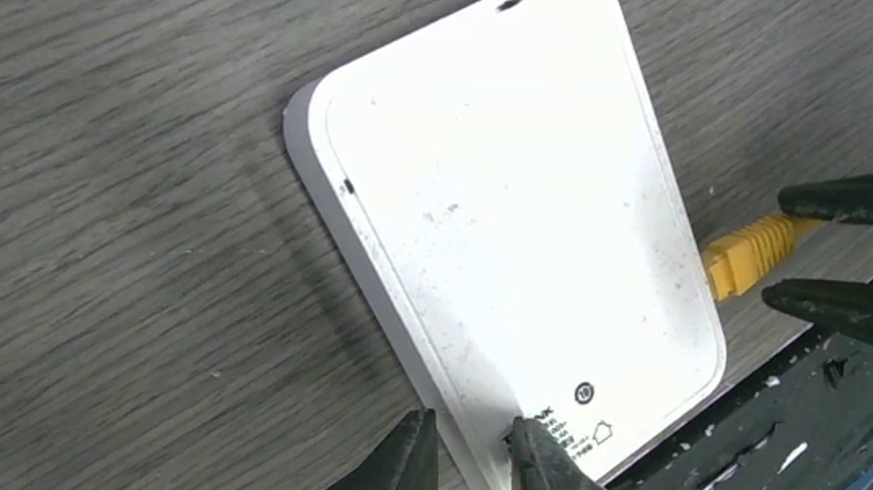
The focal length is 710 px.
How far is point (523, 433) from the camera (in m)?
0.125
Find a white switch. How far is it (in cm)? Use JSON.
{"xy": [510, 196], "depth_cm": 13.7}
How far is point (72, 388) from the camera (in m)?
0.130
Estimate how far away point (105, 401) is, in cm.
13.3
